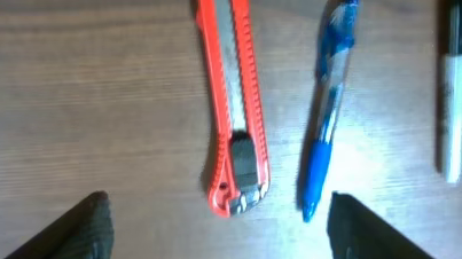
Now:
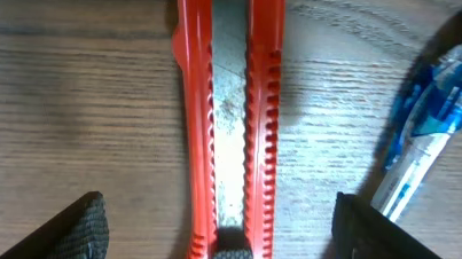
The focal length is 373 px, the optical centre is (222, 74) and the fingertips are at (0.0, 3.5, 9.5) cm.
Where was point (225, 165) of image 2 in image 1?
[230, 86]
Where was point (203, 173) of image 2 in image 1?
[219, 91]
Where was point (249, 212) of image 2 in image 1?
[248, 116]
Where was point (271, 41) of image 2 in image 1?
[243, 12]
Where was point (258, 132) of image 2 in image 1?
[245, 61]
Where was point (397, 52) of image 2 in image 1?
[310, 14]
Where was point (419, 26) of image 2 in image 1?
out of view
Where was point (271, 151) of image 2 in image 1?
[254, 72]
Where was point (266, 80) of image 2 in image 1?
[244, 31]
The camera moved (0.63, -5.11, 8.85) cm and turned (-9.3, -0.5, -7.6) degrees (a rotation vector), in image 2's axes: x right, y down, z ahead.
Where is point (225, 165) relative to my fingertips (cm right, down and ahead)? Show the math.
In image 1: (230, 86)
Lens distortion: small
Corrected for the turn = (230, 86) rotated by (9.3, 0.5, 7.6) degrees = (236, 27)
Shift in y = 27 - 165 = -138 px
Pixels from centre = 27 - 74 = -47 px
Depth = (focal length × move down - pixels from centre × move ahead) / shift = (373 × (-5.11) - (-47) × 8.85) / (-138) = (-1906.03 - (-415.95)) / (-138) = -1490.08 / (-138) = 10.8 cm
Right of the camera = (x - centre x) × depth / focal length = (225 - 222) × 10.8 / 373 = 0.1 cm
Down from the camera = (y - centre y) × depth / focal length = (165 - 74) × 10.8 / 373 = 2.6 cm
From the fingertips = (right, down, depth) - fingertips = (0.1, 2.6, 10.8) - (0.0, 3.5, 9.5) = (0.1, -0.9, 1.3) cm
Between the fingers? no
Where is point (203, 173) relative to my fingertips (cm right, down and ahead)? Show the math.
In image 1: (219, 91)
Lens distortion: small
Corrected for the turn = (219, 91) rotated by (9.3, 0.5, 7.6) degrees = (224, 30)
Shift in y = 30 - 173 = -143 px
Pixels from centre = 30 - 74 = -44 px
Depth = (focal length × move down - pixels from centre × move ahead) / shift = (373 × (-5.11) - (-44) × 8.85) / (-143) = (-1906.03 - (-389.4)) / (-143) = -1516.63 / (-143) = 10.6 cm
Right of the camera = (x - centre x) × depth / focal length = (203 - 222) × 10.6 / 373 = -0.5 cm
Down from the camera = (y - centre y) × depth / focal length = (173 - 74) × 10.6 / 373 = 2.8 cm
From the fingertips = (right, down, depth) - fingertips = (-0.5, 2.8, 10.6) - (0.0, 3.5, 9.5) = (-0.5, -0.7, 1.1) cm
Between the fingers? maybe
